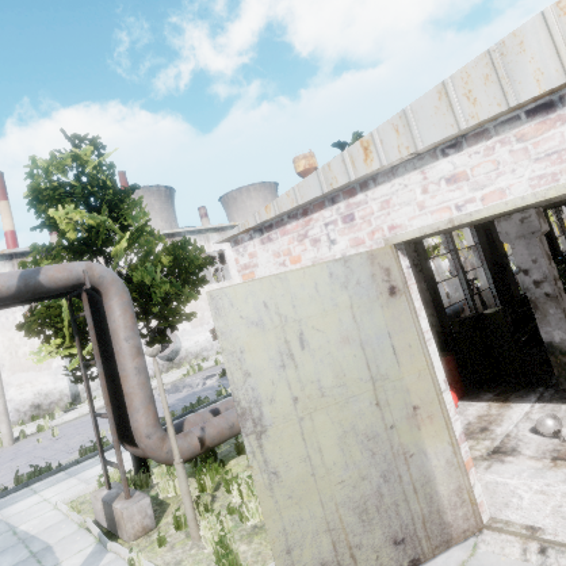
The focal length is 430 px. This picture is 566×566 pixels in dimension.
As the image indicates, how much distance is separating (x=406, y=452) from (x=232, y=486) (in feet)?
14.8

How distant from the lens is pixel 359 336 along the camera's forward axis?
5923 millimetres

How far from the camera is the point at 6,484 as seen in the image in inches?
533

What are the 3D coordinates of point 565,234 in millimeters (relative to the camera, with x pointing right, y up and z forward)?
(13863, 2557, 23334)

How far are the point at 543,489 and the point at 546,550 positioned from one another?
1.33 m

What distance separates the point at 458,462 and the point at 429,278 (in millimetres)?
7785

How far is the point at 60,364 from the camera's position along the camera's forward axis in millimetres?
25357

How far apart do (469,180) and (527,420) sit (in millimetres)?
5953

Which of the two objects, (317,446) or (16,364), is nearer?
(317,446)

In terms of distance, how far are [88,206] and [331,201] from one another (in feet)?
22.7

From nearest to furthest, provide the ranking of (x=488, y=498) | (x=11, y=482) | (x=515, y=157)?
(x=515, y=157), (x=488, y=498), (x=11, y=482)

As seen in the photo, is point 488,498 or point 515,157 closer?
point 515,157

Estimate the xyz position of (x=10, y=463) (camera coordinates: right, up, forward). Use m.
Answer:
(-10.36, -6.81, 15.97)

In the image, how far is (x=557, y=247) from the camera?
68.8ft

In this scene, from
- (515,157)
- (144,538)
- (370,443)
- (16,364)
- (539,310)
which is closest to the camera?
(515,157)

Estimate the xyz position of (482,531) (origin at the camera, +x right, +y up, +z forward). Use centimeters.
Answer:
(253, -317, 632)

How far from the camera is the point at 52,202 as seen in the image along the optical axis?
10998 mm

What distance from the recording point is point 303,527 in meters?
5.32

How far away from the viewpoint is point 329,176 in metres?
6.56

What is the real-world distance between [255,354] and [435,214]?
2.95m

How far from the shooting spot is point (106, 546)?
804 cm

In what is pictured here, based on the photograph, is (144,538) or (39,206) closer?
(144,538)

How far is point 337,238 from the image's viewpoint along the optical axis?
6996 millimetres
